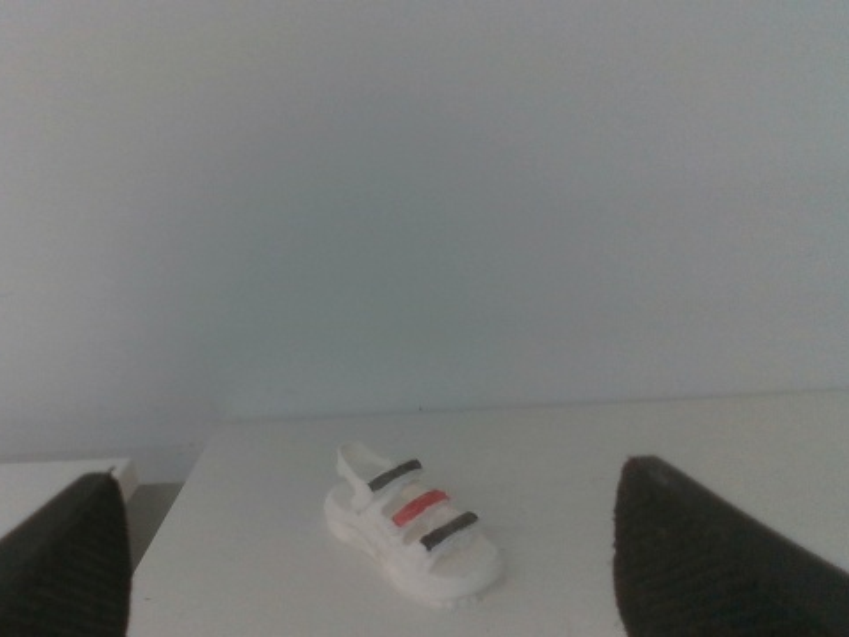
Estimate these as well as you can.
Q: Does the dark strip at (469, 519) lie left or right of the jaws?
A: right
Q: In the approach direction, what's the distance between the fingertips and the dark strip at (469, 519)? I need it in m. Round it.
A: 0.28 m
